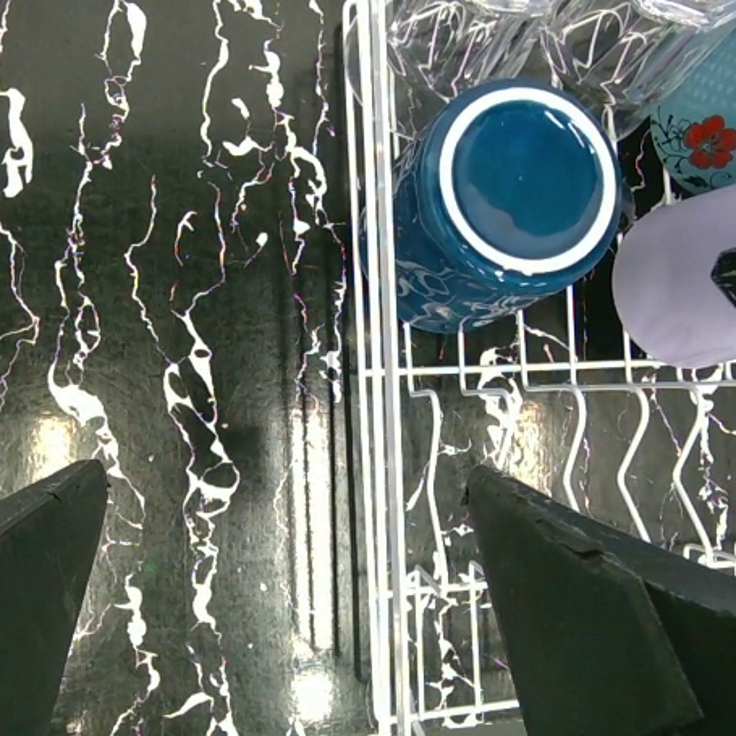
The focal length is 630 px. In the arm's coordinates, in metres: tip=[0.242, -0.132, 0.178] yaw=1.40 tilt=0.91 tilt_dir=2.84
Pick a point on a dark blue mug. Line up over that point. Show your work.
Dark blue mug: at (513, 194)
Going straight down, the gripper lands at: (234, 443)
Gap right in the image ≈ 0.093 m
Gap up in the image ≈ 0.097 m
Image right, in the arm's axes = (cos(yaw), sin(yaw)) = (cos(1.40), sin(1.40)) = (0.170, 0.985)
Image up, in the arm's axes = (-sin(yaw), cos(yaw)) = (-0.985, 0.170)
Move = gap right × image right + gap up × image up = 0.093 × (0.170, 0.985) + 0.097 × (-0.985, 0.170) = (-0.080, 0.108) m
New position = tip + move = (0.242, -0.132) + (-0.080, 0.108) = (0.162, -0.024) m
Length of the move = √((-0.080)² + 0.108²) = 0.134 m
Lined up before moving (within 0.02 m)? 0.134 ≥ 0.02, so no
